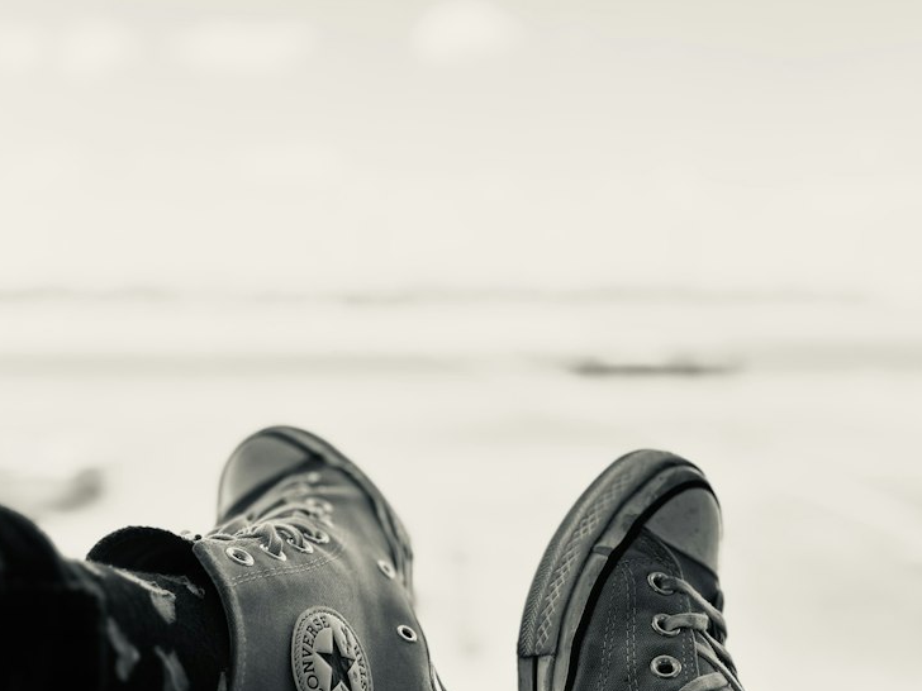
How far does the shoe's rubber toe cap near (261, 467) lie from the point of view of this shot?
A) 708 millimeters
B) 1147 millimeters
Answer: A
